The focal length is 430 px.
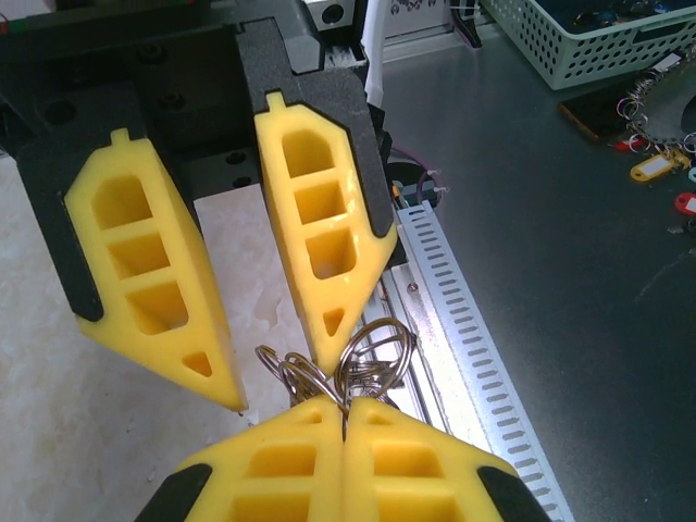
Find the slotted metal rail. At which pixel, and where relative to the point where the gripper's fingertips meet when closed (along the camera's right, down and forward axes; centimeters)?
[479, 358], offset (12.6, 5.2, 29.9)

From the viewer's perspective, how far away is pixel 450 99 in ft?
1.919

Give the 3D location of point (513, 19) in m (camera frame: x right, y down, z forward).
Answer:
(0.248, -0.352, 0.606)

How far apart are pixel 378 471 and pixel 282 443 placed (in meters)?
0.017

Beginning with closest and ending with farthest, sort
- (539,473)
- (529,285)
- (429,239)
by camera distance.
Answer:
(539,473), (529,285), (429,239)

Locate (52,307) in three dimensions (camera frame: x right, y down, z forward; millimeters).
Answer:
(-320, 47, 471)

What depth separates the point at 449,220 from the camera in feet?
1.570

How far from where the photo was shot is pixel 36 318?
18.31 inches

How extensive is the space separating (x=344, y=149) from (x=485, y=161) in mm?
465

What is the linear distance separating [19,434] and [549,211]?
22.87 inches

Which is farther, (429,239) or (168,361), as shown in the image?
(429,239)

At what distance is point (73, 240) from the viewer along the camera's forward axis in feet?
0.286

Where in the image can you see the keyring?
[364,364]

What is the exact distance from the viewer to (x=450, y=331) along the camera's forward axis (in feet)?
1.345

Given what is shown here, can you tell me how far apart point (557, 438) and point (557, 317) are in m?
0.112

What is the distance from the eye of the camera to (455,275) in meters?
0.441

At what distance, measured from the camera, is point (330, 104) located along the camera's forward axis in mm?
99

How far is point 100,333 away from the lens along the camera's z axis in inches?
3.46

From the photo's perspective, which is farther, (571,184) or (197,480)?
(571,184)
